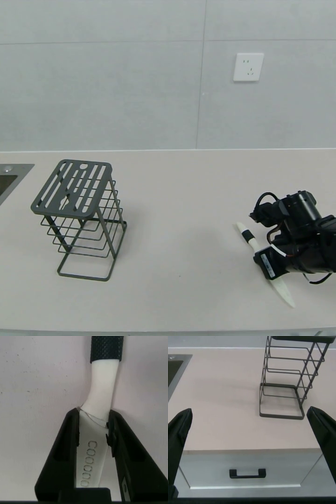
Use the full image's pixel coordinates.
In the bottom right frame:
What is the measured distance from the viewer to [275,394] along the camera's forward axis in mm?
451

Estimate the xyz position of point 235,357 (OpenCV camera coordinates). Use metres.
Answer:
(-0.069, -0.260, 0.633)

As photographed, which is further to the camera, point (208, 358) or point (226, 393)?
point (208, 358)

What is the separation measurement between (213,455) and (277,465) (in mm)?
182

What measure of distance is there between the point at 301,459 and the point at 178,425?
345mm

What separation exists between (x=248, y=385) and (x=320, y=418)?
0.39m

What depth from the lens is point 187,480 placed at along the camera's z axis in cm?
41.2

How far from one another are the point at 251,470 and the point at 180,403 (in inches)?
10.14

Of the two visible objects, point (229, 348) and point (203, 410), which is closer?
point (203, 410)

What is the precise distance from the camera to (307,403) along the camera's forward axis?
0.43 metres

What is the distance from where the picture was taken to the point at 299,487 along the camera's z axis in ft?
1.70

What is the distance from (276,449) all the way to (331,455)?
21.4 cm

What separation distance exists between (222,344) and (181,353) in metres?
0.19

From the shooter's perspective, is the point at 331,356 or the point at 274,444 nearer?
the point at 274,444

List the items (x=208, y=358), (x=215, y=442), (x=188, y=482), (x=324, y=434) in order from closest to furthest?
(x=324, y=434)
(x=215, y=442)
(x=188, y=482)
(x=208, y=358)

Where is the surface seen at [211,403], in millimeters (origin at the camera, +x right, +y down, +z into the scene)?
(-110, -44, 402)

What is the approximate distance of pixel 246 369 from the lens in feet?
1.83

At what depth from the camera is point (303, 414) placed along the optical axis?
0.39m

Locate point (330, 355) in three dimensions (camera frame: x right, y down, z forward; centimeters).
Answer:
(36.3, -29.5, 72.5)

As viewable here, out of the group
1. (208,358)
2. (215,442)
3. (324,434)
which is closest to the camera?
(324,434)

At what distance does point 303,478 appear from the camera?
1.548ft

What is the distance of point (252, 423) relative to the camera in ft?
1.18

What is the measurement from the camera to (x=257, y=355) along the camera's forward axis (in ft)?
2.19
